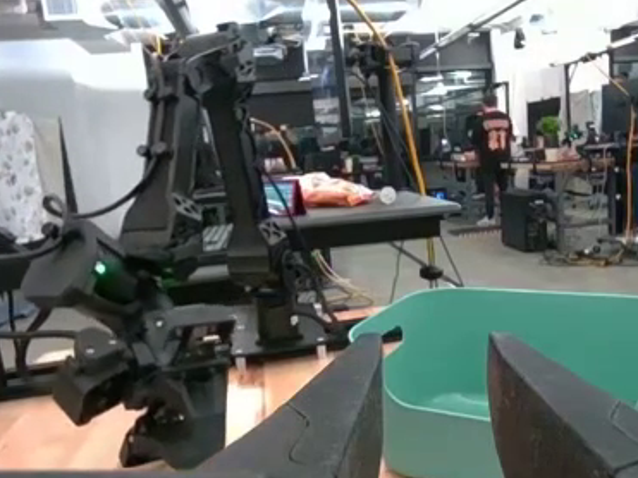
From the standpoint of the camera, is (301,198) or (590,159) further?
(590,159)

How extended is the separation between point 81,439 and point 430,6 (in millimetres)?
5058

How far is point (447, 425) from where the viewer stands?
39.2cm

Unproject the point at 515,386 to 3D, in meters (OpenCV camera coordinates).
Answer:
(0.030, 0.023, 0.082)

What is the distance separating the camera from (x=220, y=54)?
637 mm

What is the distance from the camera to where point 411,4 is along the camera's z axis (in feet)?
16.025

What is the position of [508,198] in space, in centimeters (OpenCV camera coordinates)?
(160.4, -34.1, 455.3)

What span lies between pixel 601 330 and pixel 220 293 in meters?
0.605

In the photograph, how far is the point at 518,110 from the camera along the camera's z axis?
503.2 centimetres

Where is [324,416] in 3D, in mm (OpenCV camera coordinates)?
(1, 22, 70)

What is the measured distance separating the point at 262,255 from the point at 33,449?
317 millimetres

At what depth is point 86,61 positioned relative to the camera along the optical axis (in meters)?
4.901

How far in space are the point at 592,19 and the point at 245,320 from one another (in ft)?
17.110

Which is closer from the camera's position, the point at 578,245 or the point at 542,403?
the point at 542,403

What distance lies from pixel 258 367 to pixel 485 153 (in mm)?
4430

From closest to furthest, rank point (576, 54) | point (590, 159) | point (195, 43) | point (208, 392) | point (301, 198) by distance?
point (208, 392), point (195, 43), point (301, 198), point (590, 159), point (576, 54)

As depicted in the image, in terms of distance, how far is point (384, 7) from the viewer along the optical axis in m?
4.880

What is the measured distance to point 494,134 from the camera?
4712 mm

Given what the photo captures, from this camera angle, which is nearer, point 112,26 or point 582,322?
point 582,322

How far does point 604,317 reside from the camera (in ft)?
1.653

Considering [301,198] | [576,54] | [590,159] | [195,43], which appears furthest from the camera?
[576,54]

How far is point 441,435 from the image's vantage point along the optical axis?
1.308 ft

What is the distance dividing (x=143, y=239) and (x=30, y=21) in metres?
4.941
